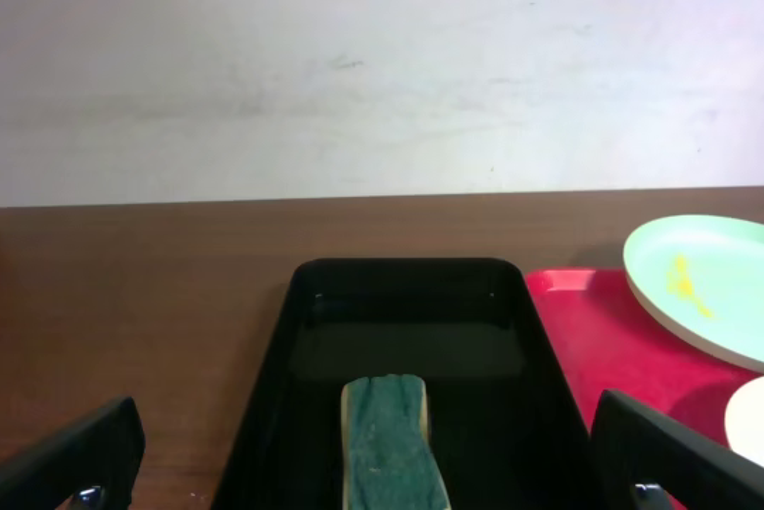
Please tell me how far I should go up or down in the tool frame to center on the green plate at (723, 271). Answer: Go 12.0cm down.
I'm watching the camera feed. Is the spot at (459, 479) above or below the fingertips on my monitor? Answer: In the frame, the spot at (459, 479) is below the fingertips.
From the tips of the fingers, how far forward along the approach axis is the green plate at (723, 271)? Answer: About 29.1cm.
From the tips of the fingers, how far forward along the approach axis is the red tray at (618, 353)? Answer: About 20.7cm.
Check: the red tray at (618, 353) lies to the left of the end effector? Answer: No.
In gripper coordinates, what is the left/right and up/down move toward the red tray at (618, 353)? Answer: Move 18.7cm right and 14.6cm down.
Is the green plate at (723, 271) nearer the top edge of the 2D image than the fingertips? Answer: Yes.
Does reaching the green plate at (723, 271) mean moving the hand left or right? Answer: Right, I think.
